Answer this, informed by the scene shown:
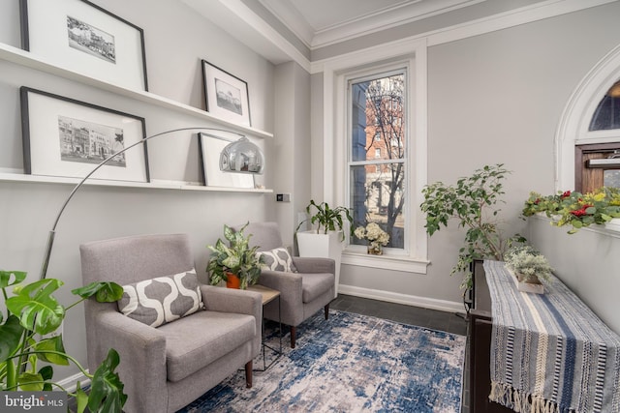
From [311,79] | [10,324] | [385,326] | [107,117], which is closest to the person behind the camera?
[10,324]

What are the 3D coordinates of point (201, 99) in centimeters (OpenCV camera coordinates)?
(-101, -101, 270)

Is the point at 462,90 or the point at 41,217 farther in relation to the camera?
the point at 462,90

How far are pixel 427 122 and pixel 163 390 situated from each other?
3321mm

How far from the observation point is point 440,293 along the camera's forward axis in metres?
3.20

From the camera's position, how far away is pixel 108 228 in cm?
197

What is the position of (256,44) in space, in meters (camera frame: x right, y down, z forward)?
(-0.59, -1.80, 3.18)

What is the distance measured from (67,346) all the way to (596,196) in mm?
3004

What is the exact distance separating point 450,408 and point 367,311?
146 centimetres

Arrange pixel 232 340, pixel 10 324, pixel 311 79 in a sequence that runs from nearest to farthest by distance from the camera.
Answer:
1. pixel 10 324
2. pixel 232 340
3. pixel 311 79

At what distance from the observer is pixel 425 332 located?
8.70ft

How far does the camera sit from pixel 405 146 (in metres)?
3.56

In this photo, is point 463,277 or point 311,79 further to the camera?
point 311,79

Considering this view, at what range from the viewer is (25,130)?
1571mm

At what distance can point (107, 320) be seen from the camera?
4.90 ft

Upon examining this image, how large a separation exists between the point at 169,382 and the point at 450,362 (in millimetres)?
1930

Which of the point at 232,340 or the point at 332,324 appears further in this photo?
the point at 332,324

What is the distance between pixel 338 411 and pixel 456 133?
2.83m

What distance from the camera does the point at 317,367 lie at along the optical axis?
2090 mm

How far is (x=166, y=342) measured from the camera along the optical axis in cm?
140

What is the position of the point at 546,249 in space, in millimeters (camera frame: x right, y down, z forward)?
(1751, 315, 2123)

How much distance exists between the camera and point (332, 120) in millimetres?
3818

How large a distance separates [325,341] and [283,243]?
56.8 inches
